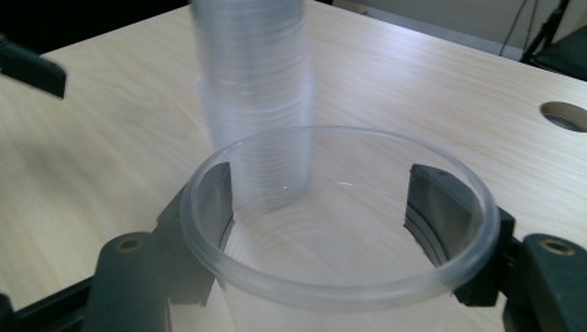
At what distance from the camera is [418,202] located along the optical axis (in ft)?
0.370

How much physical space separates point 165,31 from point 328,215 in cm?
39.8

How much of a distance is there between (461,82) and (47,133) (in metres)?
0.442

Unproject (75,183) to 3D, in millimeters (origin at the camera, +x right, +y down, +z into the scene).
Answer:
(-181, 15, 248)

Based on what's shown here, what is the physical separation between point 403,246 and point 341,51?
0.284 meters

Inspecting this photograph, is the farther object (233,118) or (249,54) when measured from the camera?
(233,118)

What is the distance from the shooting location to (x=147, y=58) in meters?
0.393

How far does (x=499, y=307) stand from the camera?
17.7 cm

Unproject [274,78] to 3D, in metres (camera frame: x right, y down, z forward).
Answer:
(-0.009, -0.045, 0.154)

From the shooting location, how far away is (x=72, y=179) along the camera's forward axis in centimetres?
25.1

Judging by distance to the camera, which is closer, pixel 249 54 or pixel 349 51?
pixel 249 54

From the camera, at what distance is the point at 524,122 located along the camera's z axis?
11.57 inches

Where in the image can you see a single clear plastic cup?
(339, 242)

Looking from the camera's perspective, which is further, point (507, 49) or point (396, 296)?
point (507, 49)

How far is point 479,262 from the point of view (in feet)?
0.216

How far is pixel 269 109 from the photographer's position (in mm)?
164

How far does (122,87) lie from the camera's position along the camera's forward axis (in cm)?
34.6

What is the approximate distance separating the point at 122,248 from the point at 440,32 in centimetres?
183.4
